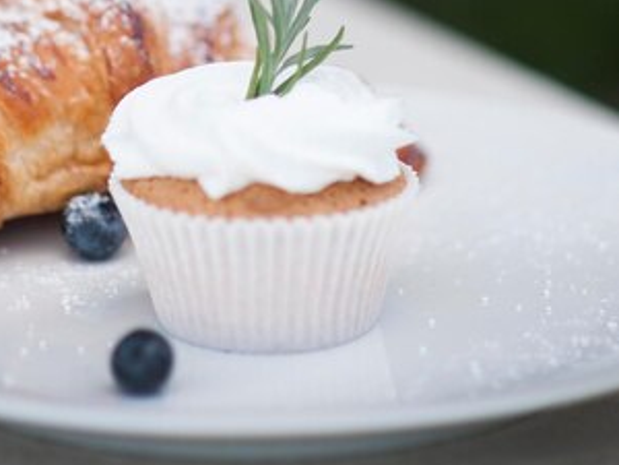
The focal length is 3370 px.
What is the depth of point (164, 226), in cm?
74.3
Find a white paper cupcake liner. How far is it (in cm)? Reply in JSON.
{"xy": [267, 271], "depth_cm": 73.8}
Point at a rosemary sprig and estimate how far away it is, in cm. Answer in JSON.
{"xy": [285, 19], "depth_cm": 75.1}
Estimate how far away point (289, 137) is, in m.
0.734
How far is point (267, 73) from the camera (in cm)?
75.1
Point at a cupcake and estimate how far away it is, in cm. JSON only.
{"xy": [265, 182], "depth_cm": 73.8}
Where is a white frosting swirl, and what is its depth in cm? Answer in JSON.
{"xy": [256, 133], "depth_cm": 73.3}
